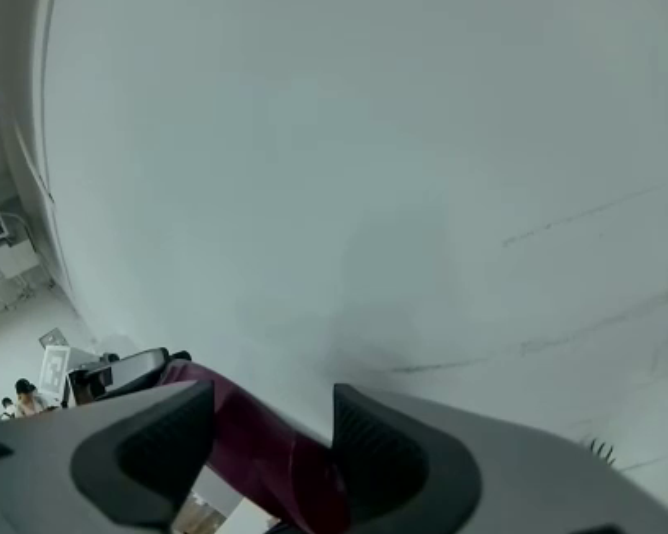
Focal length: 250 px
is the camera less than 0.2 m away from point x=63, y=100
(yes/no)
No
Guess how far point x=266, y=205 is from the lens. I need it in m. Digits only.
0.258
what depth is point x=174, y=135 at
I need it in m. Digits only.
0.258
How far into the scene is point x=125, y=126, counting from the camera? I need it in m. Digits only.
0.287
